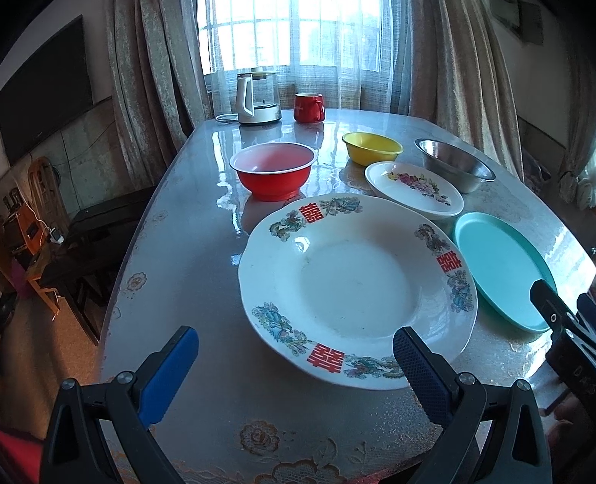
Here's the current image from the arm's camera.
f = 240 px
From the camera's viewpoint, the closer of the spot at (363,271) and the spot at (277,64) is the spot at (363,271).
From the camera's viewpoint, the closer of the spot at (311,95) and the spot at (340,317) is the spot at (340,317).
From the camera's viewpoint, the closer of the spot at (348,234) and the spot at (385,304) is the spot at (385,304).
The depth of the spot at (188,430) is 11.0 centimeters.
Straight-line distance, the spot at (348,234) to the spot at (311,95): 55.9 centimeters.
